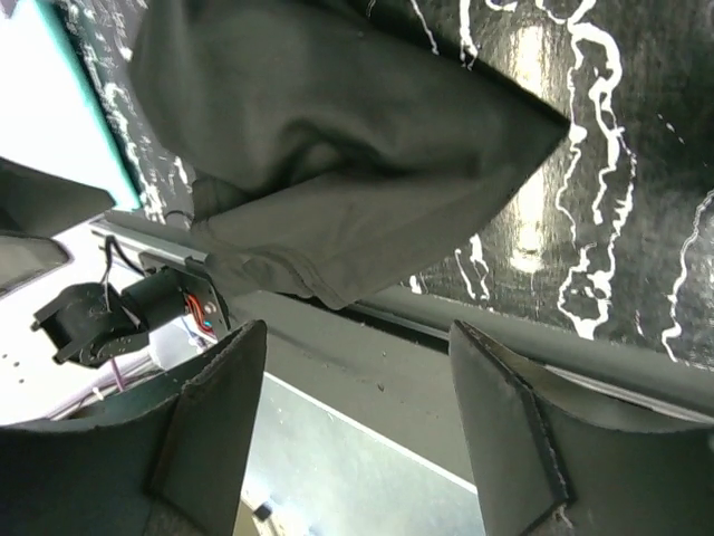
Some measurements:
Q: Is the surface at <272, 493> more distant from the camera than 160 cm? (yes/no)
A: no
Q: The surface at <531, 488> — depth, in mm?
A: 79 mm
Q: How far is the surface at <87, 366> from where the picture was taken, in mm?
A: 466 mm
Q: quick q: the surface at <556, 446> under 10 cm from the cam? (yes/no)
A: yes
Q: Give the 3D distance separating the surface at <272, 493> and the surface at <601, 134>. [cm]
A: 72.4 cm
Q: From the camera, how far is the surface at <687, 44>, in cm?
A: 14.9 cm
